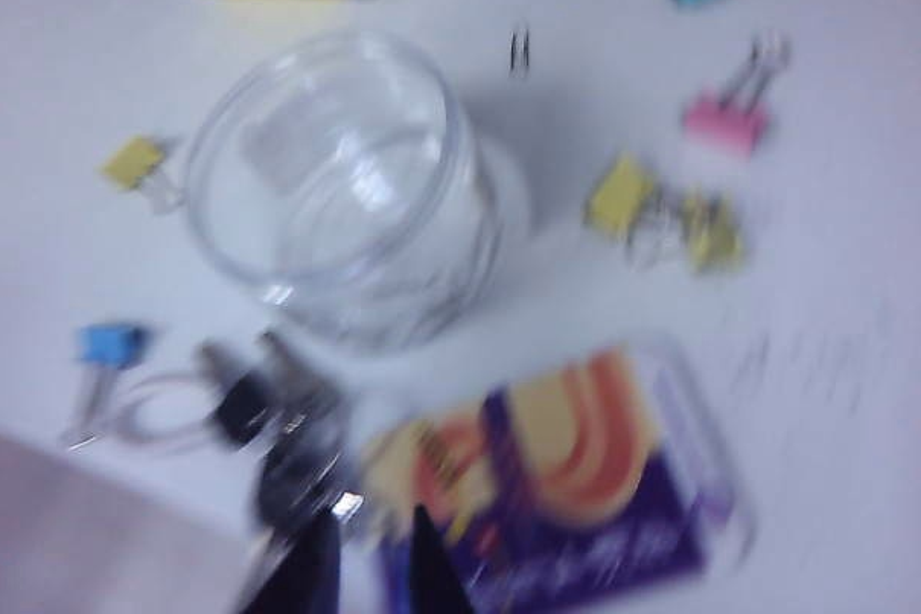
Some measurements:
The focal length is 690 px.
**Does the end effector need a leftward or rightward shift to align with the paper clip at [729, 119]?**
Right.

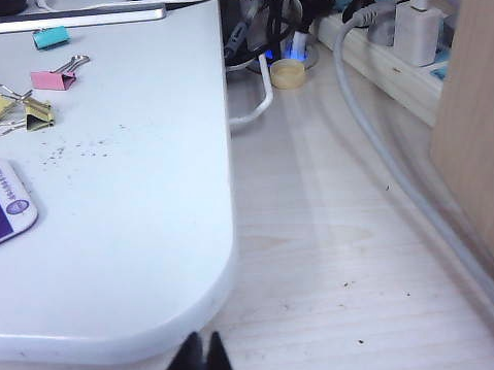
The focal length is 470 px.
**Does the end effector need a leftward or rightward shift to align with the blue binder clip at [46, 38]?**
Left.

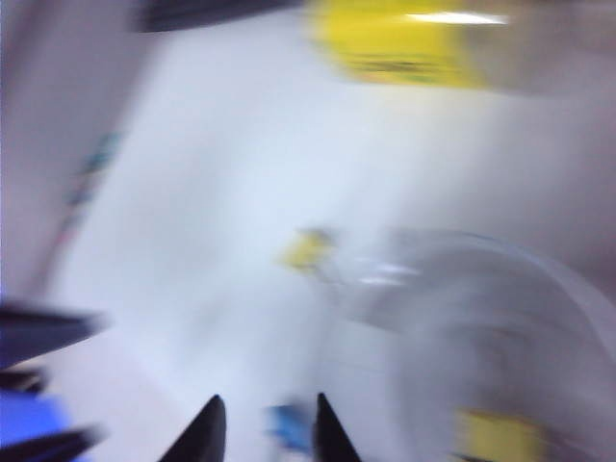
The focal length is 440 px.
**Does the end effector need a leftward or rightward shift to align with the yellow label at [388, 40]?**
Right.

